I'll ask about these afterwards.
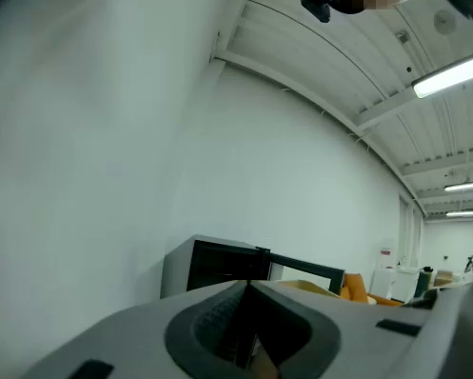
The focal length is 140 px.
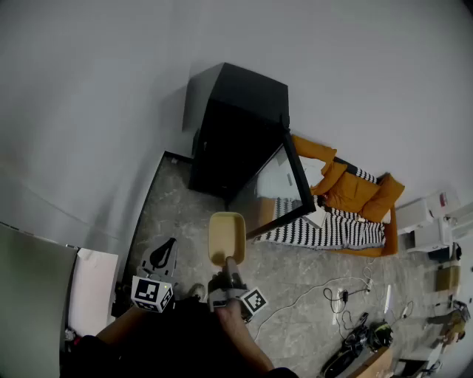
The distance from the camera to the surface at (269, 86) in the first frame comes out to 1453 millimeters.
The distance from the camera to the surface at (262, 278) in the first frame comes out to 619 millimeters.
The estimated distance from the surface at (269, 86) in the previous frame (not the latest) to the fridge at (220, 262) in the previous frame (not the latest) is 1804 millimeters.
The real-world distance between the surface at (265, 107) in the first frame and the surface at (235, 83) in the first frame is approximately 391 millimeters.
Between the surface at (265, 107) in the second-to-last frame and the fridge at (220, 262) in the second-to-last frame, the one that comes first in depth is the fridge at (220, 262) in the second-to-last frame.
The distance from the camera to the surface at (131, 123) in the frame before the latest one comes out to 514 millimeters.
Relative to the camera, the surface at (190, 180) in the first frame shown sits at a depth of 1013 millimeters.
